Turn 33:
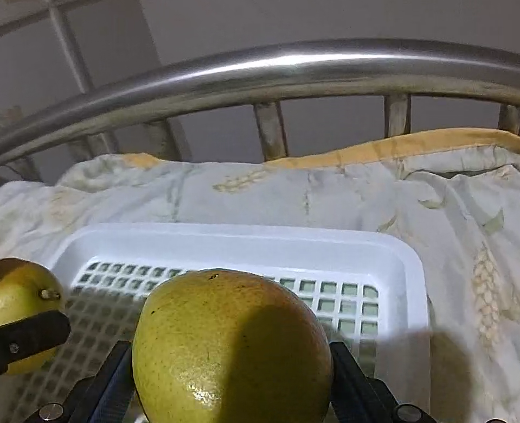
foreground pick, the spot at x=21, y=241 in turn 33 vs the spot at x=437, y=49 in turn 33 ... the spot at x=437, y=49 in turn 33
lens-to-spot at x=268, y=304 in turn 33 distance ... 0.087 meters
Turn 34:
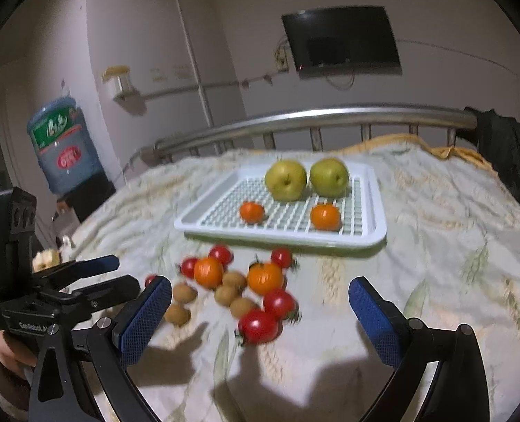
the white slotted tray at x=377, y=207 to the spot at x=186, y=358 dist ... 0.289 meters
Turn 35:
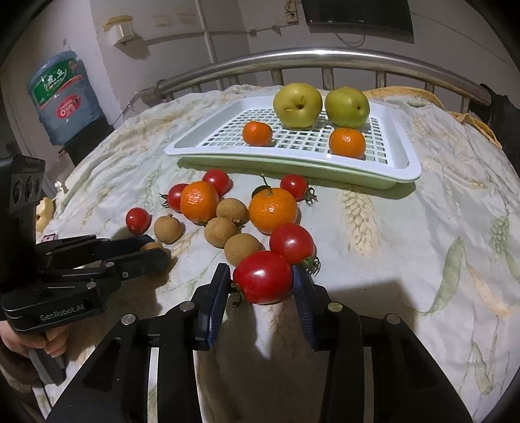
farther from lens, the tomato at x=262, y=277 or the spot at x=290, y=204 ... the spot at x=290, y=204
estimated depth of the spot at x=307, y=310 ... 0.081 meters
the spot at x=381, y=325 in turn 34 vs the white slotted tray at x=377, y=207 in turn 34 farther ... the white slotted tray at x=377, y=207 in turn 34
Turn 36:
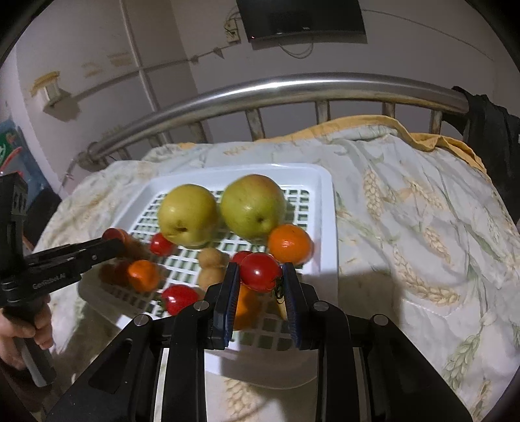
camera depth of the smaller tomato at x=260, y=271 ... 0.113 meters
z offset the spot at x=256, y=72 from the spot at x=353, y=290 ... 0.955 meters
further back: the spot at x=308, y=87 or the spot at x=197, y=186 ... the spot at x=308, y=87
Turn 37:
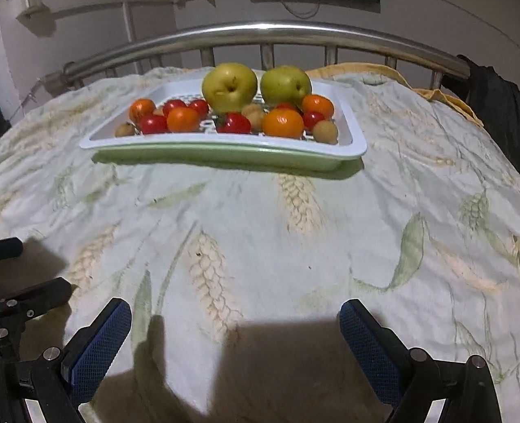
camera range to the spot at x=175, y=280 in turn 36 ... 0.197 meters
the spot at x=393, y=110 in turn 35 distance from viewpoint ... 0.295 meters
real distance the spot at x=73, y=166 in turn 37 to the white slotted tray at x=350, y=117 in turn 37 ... 0.342 meters
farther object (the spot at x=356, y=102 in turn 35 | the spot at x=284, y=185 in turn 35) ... the spot at x=356, y=102 in turn 35
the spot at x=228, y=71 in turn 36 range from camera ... 1.131 meters
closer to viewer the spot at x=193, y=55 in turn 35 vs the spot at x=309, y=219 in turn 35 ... the spot at x=309, y=219 in turn 35
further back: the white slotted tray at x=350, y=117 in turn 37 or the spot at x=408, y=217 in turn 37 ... the white slotted tray at x=350, y=117 in turn 37
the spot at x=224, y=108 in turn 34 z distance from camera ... 1.342 meters
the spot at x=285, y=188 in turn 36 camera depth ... 0.269 meters
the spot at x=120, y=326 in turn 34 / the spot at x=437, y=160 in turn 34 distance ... 0.536 meters
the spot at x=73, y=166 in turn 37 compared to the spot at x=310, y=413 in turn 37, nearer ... the spot at x=310, y=413 in turn 37
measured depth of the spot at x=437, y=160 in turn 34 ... 0.331 meters
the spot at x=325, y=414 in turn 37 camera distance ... 0.087 meters
